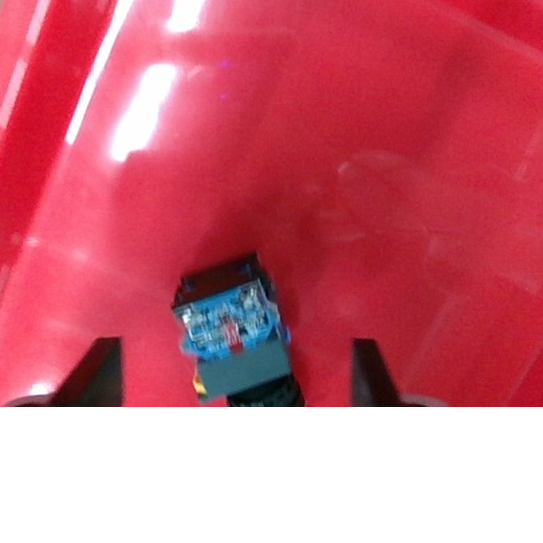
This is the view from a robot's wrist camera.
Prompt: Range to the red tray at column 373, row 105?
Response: 193 mm

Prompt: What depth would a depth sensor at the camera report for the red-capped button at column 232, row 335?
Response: 183 mm

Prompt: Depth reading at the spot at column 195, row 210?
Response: 200 mm

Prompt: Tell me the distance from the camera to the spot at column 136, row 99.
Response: 186 mm

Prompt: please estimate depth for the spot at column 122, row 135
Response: 190 mm

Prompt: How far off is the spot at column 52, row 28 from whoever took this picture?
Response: 160 mm

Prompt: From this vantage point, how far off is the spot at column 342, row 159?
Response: 198 mm

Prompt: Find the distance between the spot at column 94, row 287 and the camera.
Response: 206 mm

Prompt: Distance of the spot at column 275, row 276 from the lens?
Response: 210 mm

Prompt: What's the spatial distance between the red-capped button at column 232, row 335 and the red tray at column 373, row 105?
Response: 98 mm

